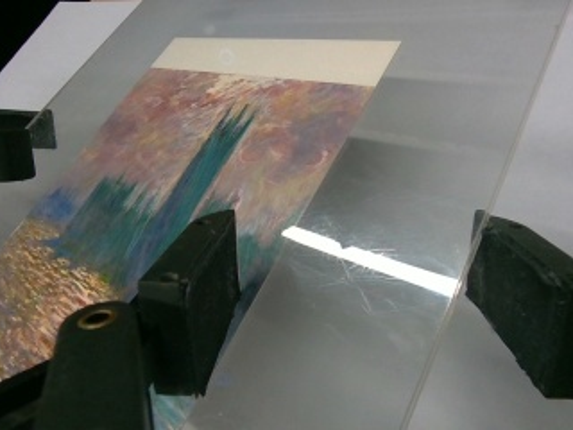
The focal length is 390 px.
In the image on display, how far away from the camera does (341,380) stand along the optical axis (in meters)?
0.09

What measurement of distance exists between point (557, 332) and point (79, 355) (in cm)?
7.3

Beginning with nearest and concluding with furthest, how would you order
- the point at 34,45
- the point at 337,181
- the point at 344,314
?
1. the point at 344,314
2. the point at 337,181
3. the point at 34,45

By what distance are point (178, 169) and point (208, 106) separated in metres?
0.04

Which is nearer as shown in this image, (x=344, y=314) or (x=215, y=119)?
(x=344, y=314)

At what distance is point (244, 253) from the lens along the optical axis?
0.333 ft

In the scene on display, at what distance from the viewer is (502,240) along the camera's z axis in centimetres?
7.5

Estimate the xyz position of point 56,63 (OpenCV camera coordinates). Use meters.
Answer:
(-0.205, -0.136, 0.367)

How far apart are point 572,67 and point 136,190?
0.17 metres

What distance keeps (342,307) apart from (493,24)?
14.5 centimetres

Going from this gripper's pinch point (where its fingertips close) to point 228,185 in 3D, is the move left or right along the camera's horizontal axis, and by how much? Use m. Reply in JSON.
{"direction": "left", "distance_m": 0.037}

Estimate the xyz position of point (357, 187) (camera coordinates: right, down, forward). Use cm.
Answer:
(2.0, -0.8, 10.8)

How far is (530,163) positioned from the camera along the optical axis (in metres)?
0.13

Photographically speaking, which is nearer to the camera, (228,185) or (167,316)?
(167,316)

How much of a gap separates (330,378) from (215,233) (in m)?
0.04

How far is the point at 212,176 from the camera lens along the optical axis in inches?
5.17

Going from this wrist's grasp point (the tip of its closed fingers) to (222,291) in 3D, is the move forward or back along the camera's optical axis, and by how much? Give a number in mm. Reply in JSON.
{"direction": "back", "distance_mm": 30}

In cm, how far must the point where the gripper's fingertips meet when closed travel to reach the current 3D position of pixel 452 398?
5.9

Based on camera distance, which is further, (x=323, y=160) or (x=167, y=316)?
(x=323, y=160)

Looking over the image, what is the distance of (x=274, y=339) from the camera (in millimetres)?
91

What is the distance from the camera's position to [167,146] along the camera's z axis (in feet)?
0.53

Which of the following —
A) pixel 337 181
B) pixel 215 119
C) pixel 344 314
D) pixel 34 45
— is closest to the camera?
pixel 344 314

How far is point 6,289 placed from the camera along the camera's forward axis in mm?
161

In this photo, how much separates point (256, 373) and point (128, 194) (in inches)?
3.60

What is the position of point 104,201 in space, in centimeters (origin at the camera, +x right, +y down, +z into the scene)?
(-6.9, -0.5, 15.6)

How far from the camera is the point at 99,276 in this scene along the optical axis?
0.12m

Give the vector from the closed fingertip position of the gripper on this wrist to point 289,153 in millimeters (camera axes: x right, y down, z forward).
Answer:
(-18, -26, 12)
